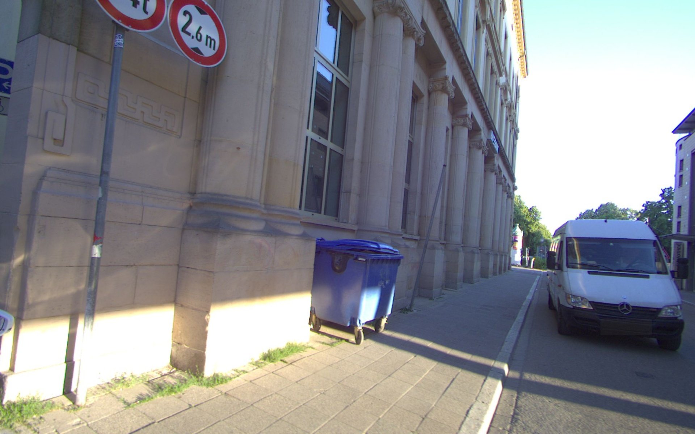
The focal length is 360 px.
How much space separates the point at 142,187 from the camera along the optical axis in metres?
3.21

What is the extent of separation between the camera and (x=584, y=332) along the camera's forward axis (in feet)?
25.9

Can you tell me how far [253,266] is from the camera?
12.0ft

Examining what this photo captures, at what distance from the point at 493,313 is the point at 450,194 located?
4850 mm

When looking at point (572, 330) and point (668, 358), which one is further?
point (572, 330)

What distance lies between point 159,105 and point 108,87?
47cm

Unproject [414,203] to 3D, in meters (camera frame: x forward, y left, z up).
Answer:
(9.92, -1.81, 0.63)

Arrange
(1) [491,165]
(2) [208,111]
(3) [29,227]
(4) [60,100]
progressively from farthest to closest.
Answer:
1. (1) [491,165]
2. (2) [208,111]
3. (4) [60,100]
4. (3) [29,227]

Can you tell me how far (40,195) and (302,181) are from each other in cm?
255

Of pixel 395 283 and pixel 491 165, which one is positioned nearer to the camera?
pixel 395 283

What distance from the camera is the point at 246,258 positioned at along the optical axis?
3562mm

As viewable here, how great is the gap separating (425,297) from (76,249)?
833 centimetres

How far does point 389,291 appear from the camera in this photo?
530cm

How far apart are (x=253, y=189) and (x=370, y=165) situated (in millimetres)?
3469

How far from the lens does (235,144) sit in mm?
3571

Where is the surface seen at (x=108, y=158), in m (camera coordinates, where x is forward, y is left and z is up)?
(2.70, 1.82, 0.49)

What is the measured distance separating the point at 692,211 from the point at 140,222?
3401cm

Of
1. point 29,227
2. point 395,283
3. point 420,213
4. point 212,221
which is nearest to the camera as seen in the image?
point 29,227

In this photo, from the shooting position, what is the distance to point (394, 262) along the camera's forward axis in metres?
5.29

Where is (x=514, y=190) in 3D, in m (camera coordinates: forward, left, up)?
(31.37, -14.50, 3.07)

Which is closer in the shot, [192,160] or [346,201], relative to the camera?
[192,160]

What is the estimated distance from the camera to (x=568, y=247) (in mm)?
7816

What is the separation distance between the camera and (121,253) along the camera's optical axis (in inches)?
117
